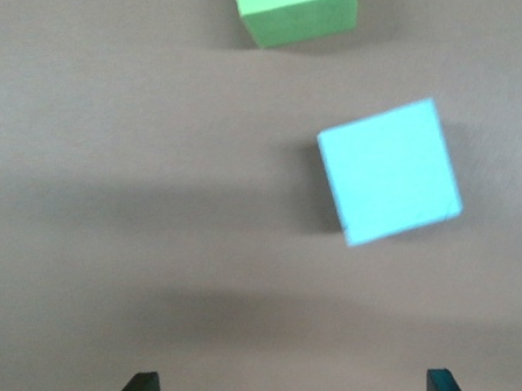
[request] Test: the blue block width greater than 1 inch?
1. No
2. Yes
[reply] 2.
